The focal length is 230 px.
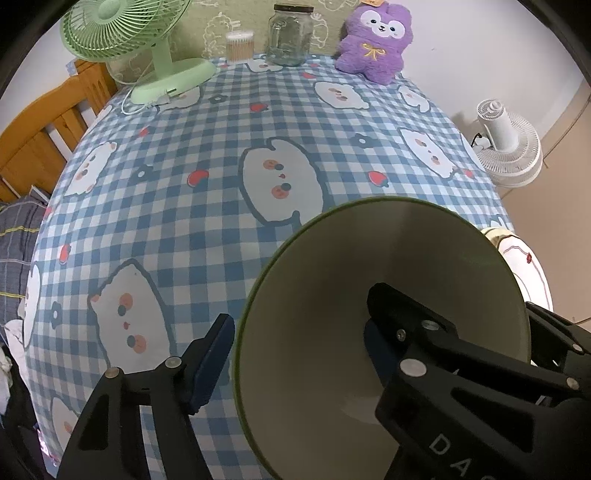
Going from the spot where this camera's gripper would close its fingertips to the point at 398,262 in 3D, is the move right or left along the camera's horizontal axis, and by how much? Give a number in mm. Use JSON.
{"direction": "right", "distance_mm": 48}

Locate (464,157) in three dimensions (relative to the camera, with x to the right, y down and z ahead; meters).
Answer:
(0.282, -0.171, 0.279)

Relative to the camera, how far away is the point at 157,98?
0.247 m

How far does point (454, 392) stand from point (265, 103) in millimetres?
334

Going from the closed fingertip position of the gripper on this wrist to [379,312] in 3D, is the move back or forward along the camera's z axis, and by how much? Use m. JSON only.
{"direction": "back", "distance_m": 0.042}

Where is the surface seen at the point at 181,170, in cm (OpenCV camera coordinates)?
(-11.9, -8.9, 19.8)

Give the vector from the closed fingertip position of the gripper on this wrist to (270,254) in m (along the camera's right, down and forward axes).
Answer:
(-0.021, -0.038, 0.045)

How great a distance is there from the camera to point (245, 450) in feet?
0.385

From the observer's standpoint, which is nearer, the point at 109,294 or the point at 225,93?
the point at 109,294

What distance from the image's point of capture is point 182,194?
0.615ft

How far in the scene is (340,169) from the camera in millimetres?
219

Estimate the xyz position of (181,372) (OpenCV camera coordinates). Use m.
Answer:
(-0.041, 0.040, 0.065)

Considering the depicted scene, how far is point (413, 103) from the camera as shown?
0.317 m

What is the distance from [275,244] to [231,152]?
117 millimetres

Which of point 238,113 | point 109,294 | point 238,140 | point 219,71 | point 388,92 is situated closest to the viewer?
point 109,294

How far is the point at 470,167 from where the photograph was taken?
0.887 feet

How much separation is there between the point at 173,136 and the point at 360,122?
0.242 meters

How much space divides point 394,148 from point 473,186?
141 mm

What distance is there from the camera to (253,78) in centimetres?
28.6

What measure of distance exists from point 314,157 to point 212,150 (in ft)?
0.357

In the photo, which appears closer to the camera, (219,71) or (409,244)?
(409,244)

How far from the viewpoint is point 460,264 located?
90mm

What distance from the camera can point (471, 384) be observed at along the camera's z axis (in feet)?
0.113

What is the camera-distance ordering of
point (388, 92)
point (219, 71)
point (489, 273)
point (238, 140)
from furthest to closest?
1. point (388, 92)
2. point (219, 71)
3. point (238, 140)
4. point (489, 273)

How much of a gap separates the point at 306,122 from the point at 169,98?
228 mm

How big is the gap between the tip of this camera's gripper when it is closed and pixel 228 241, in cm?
8.6

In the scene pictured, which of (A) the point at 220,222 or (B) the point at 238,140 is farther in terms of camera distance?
(B) the point at 238,140
